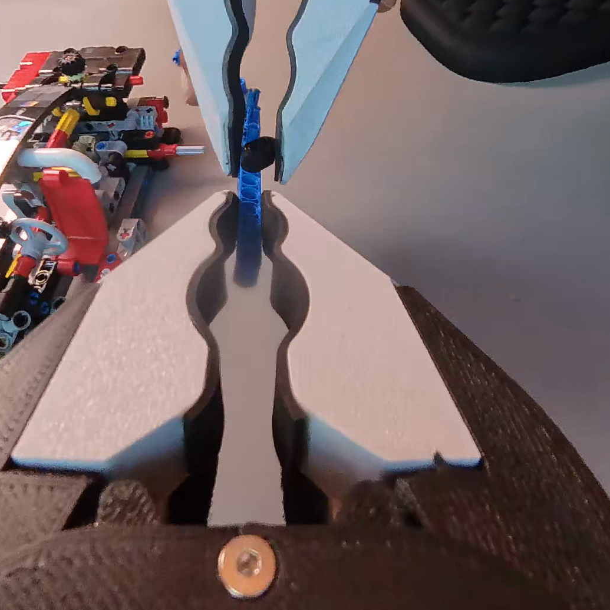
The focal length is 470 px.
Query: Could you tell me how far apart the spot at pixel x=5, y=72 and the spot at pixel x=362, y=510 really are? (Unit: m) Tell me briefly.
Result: About 0.399 metres.
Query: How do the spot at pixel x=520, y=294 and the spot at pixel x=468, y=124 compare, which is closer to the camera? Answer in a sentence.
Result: The spot at pixel x=520, y=294 is in front.
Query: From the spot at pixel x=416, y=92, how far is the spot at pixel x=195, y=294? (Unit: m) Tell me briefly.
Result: Straight line: 0.229 metres.
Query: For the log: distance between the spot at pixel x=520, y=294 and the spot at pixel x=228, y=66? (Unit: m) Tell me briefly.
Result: About 0.146 metres apart.
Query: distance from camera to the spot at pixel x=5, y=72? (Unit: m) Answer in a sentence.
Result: The depth is 0.315 metres.
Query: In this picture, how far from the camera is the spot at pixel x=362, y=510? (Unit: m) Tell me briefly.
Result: Close to 0.063 metres.
